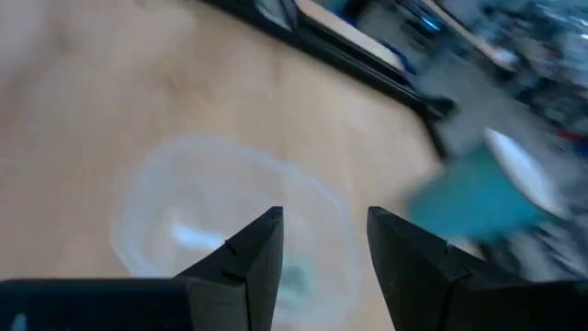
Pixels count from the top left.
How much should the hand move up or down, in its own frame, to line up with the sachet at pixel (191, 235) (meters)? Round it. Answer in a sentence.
In gripper coordinates, the vertical correction needed to align with the sachet at pixel (191, 235) is 0.06 m down.
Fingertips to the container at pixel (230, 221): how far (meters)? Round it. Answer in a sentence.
Right now, the container at pixel (230, 221) is 0.13 m from the gripper tips.
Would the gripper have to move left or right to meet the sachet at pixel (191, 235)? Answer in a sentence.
With the gripper as reference, the sachet at pixel (191, 235) sits to the left.
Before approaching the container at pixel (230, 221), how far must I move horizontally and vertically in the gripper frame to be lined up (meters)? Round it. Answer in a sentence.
To line the gripper up with the container at pixel (230, 221) in its own frame, it should move 0.06 m left and 0.06 m down.
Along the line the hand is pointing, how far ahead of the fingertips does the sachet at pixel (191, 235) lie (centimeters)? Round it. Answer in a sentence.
Measured along the approach axis, the fingertips are short of the sachet at pixel (191, 235) by 7 cm.
